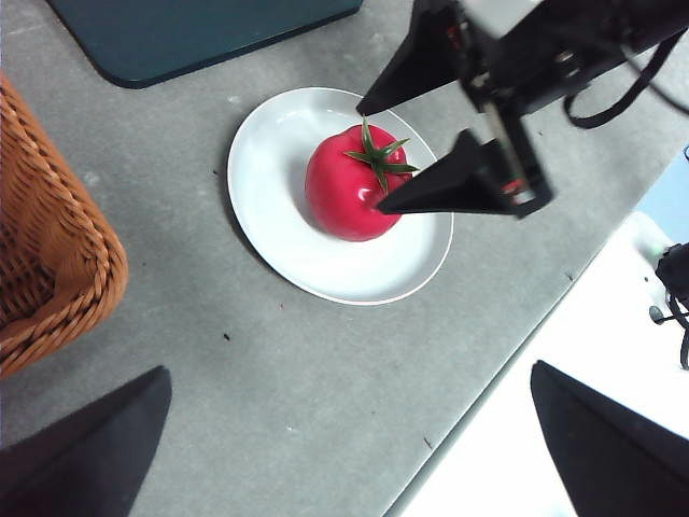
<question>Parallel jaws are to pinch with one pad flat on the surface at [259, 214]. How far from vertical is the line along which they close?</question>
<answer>11°</answer>
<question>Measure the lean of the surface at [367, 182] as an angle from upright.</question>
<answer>79°</answer>
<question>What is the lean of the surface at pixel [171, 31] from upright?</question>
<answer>88°</answer>
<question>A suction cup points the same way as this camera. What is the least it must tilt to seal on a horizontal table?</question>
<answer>31°</answer>
